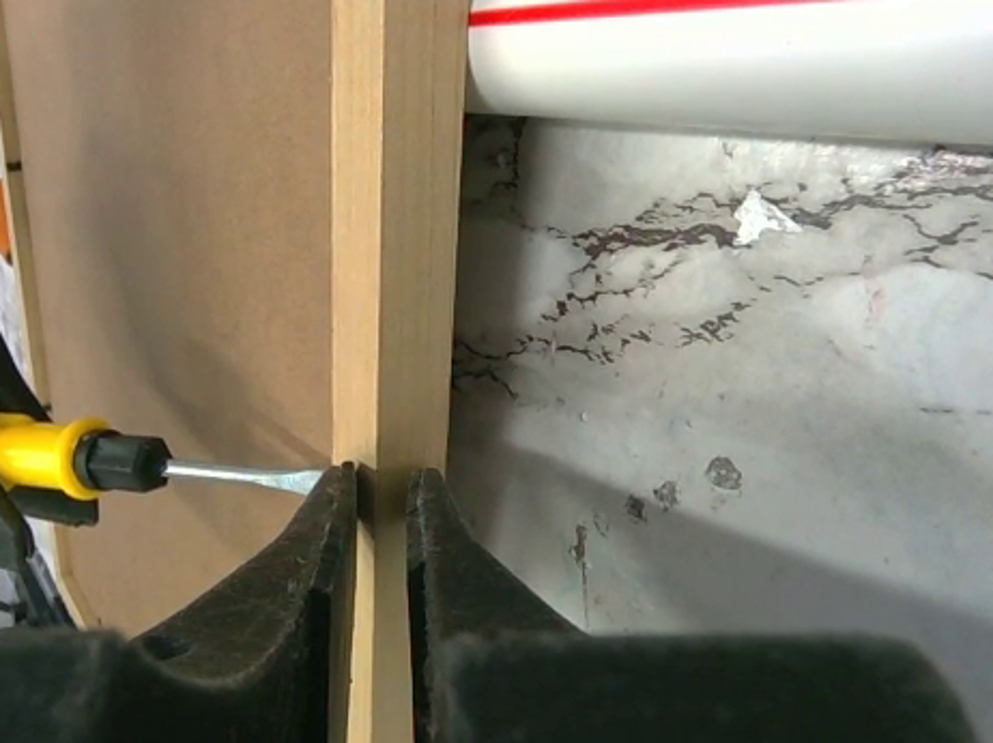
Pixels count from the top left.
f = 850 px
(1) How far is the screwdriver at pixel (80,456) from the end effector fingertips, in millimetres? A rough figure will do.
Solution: 83 millimetres.
